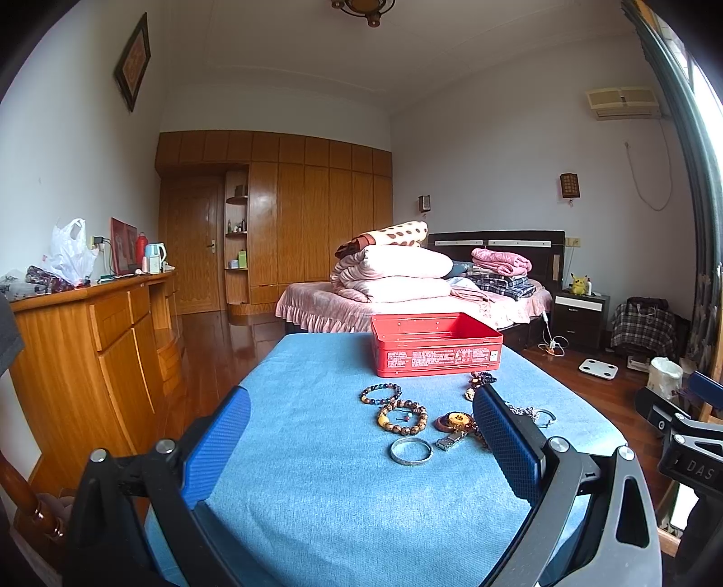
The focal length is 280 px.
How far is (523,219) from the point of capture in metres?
2.481

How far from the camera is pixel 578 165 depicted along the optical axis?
179.4cm

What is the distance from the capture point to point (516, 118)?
2.229m

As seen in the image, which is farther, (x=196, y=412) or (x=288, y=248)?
(x=288, y=248)

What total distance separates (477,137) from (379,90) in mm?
1814

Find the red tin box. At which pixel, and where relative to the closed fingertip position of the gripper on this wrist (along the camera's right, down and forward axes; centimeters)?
(435,346), offset (13.1, 3.4, 34.8)

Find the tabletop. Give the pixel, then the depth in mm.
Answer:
[316, 488], 229 mm

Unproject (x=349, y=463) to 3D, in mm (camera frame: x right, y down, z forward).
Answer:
(-14, 168, 266)

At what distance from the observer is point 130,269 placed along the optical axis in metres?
1.738

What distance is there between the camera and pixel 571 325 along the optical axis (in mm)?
1842

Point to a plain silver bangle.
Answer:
(410, 450)

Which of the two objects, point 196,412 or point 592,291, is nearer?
point 196,412

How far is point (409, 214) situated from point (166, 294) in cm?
347.0

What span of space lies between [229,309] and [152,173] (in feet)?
7.175

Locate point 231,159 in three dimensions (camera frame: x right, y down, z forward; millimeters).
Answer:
(-1718, -1956, 2987)

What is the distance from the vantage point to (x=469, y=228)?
3.137 m

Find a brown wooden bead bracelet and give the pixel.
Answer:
(402, 416)

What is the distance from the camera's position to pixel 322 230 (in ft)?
12.594

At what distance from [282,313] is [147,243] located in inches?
57.37

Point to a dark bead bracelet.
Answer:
[381,393]

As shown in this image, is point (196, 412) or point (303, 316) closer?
point (196, 412)

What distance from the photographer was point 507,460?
0.244 ft
